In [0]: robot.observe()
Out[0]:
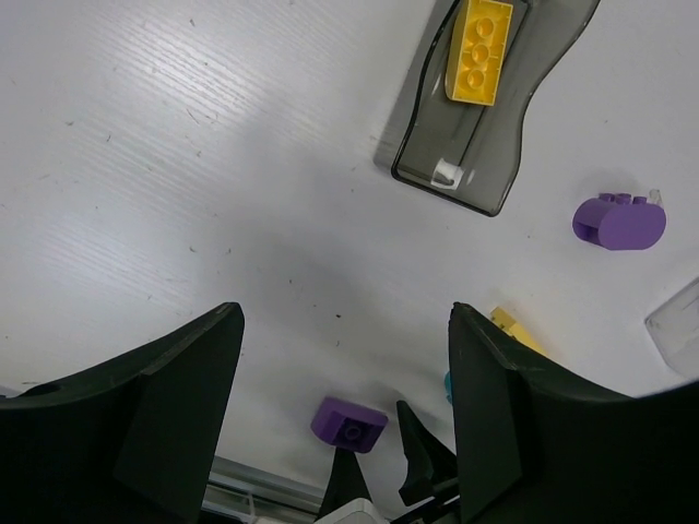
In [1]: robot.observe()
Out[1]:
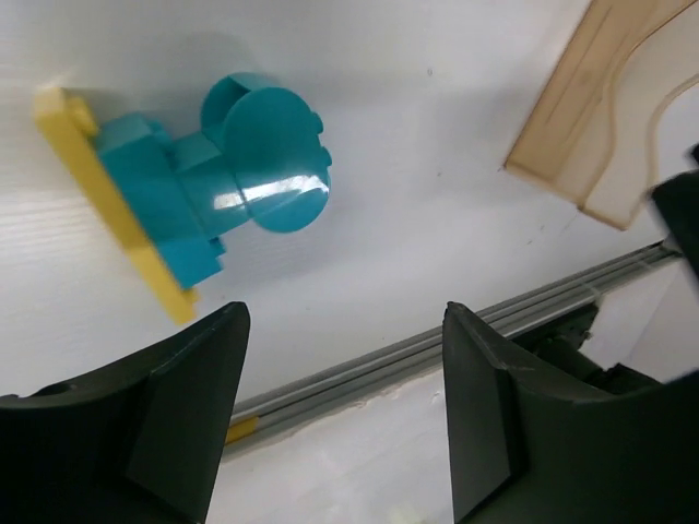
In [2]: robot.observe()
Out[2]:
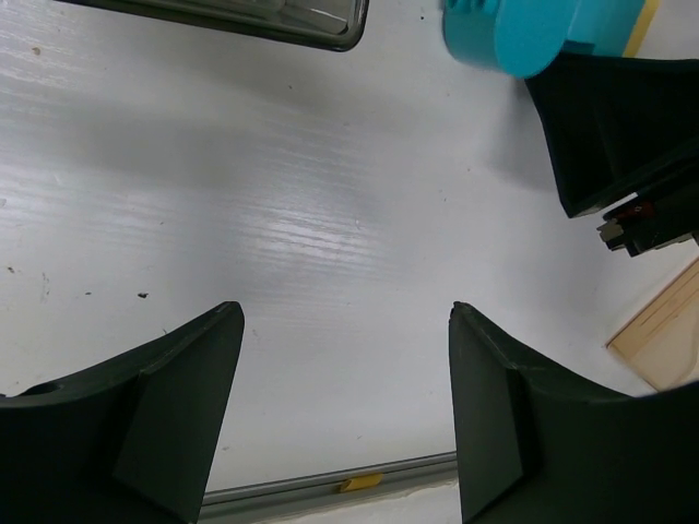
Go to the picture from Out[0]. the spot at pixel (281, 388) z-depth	36.2 centimeters
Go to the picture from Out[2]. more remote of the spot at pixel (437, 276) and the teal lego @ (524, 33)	The spot at pixel (437, 276)
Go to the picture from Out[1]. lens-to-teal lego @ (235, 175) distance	16.4 centimeters
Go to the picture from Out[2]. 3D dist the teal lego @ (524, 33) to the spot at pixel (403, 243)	11.6 centimeters
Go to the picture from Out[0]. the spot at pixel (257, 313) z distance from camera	33.7 centimeters
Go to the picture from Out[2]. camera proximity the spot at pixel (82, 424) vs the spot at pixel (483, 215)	The spot at pixel (82, 424)
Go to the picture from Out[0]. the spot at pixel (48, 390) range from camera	7.4 centimeters
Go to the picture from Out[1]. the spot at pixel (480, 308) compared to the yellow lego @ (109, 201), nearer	The yellow lego @ (109, 201)
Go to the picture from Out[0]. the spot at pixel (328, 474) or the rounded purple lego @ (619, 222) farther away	The spot at pixel (328, 474)
